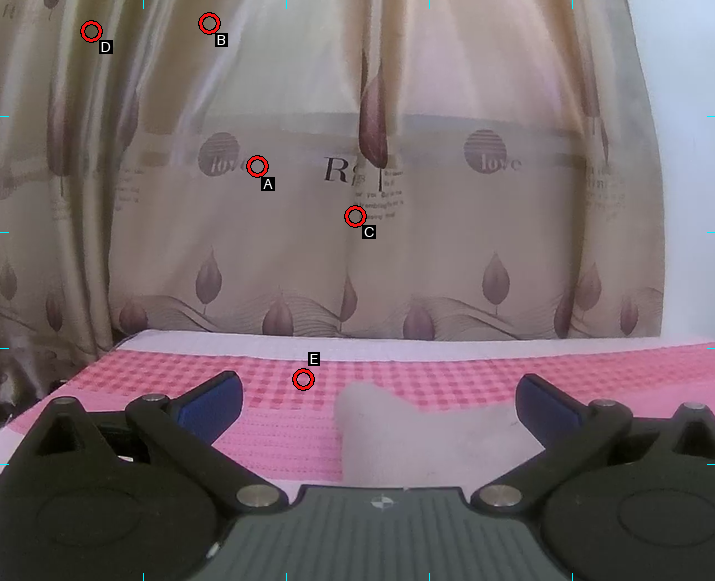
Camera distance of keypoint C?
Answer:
approx. 0.671 m
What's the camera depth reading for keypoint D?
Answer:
approx. 0.552 m
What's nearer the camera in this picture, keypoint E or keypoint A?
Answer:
keypoint E
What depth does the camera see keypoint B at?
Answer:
approx. 0.592 m
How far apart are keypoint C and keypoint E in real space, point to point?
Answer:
approx. 0.275 m
